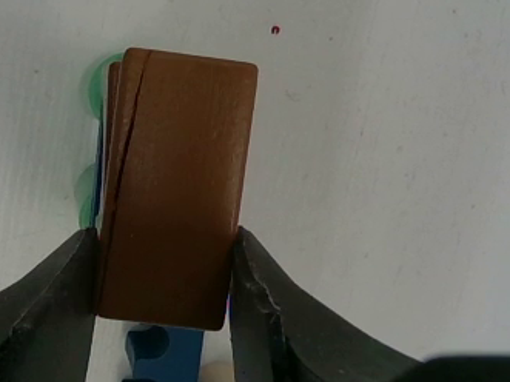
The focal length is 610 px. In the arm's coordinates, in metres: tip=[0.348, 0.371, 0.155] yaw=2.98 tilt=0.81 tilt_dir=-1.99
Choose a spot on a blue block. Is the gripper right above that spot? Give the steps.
Blue block: at (164, 355)
Where the gripper would land: (164, 242)
Error right in the picture ≈ 0.023 m
Error up in the picture ≈ -0.074 m
Picture right, in the arm's axes = (cos(yaw), sin(yaw)) = (cos(2.98), sin(2.98)) = (-0.987, 0.161)
Picture up, in the arm's axes = (-sin(yaw), cos(yaw)) = (-0.161, -0.987)
Move = error right * picture right + error up * picture up = 0.023 * (-0.987, 0.161) + (-0.074) * (-0.161, -0.987) = (-0.011, 0.077) m
New position = tip + move = (0.348, 0.371) + (-0.011, 0.077) = (0.337, 0.448) m
Length of the move = sqrt((-0.011)^2 + 0.077^2) = 0.078 m
Lined up (within 0.02 m)? 0.078 >= 0.02, so no
